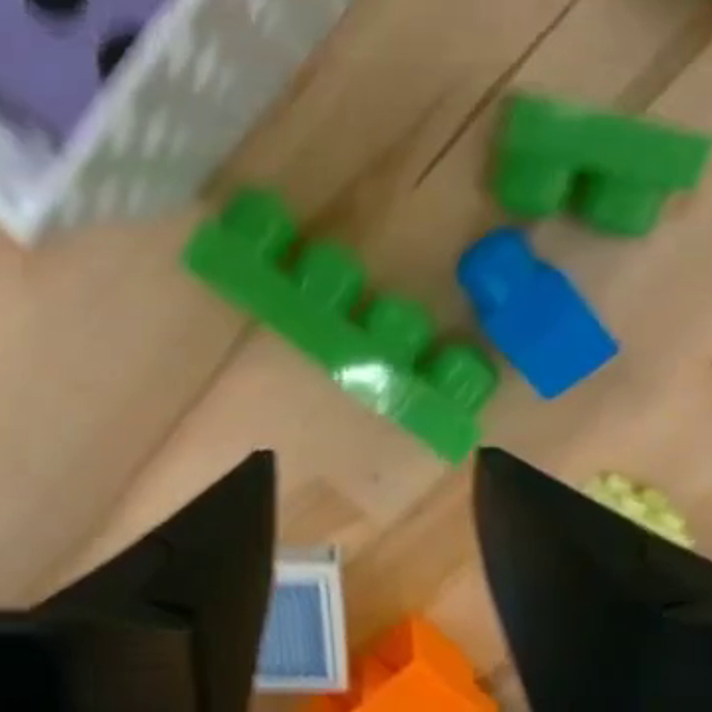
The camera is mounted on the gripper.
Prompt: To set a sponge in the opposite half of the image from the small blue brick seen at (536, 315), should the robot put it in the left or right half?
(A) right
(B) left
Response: B

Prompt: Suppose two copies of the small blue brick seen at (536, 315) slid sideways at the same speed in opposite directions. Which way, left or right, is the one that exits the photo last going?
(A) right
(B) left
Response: B

